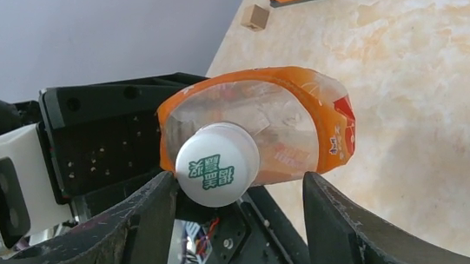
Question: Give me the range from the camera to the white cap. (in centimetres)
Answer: 14.1 centimeters, roughly.

